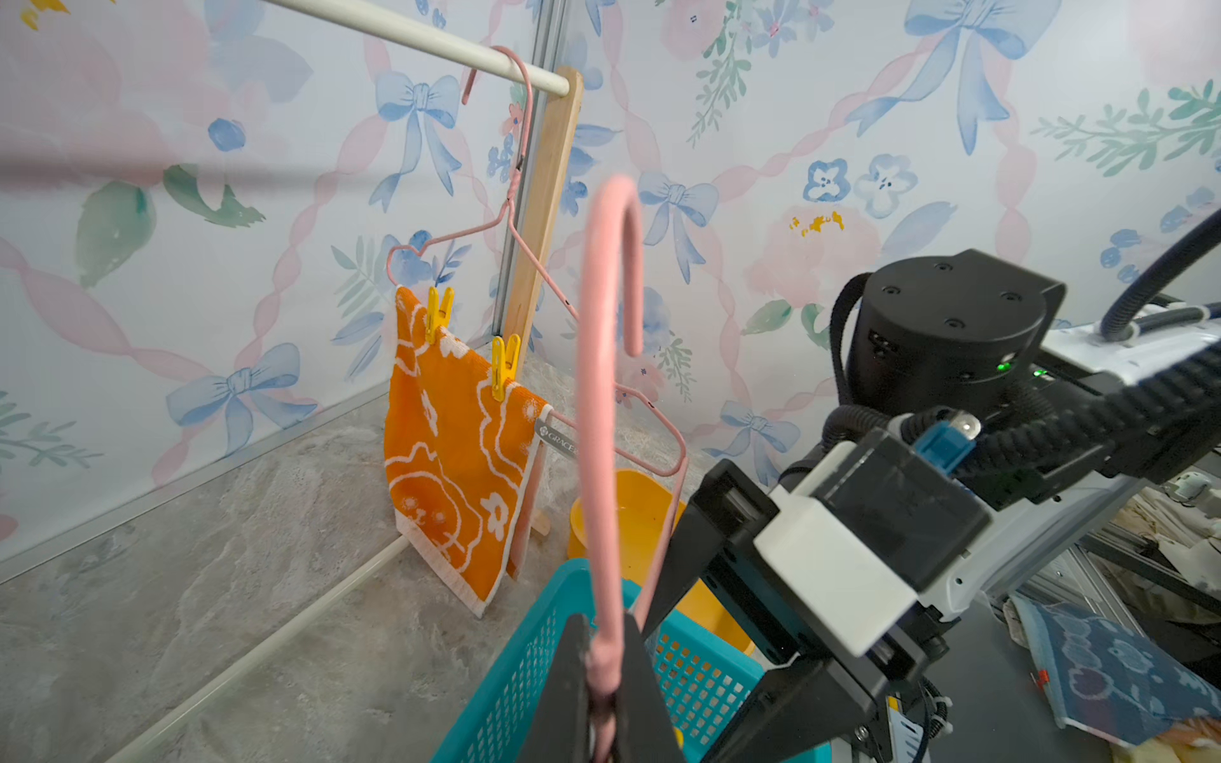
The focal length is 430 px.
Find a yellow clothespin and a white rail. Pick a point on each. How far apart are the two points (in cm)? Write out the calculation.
Yellow clothespin: at (506, 353), depth ≈ 37.3 cm
White rail: at (426, 38), depth ≈ 23.7 cm
Difference in the image plane ≈ 15.5 cm
Depth difference = 37.3 - 23.7 = 13.6 cm
Distance = sqrt(difference in the image plane^2 + depth difference^2) = sqrt(15.5^2 + 13.6^2) = 20.6 cm
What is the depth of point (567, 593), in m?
0.41
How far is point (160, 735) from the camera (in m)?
0.31
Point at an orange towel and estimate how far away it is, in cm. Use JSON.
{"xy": [464, 459], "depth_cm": 43.6}
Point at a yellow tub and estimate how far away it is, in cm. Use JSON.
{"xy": [641, 496], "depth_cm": 60.6}
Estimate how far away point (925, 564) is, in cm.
9.4
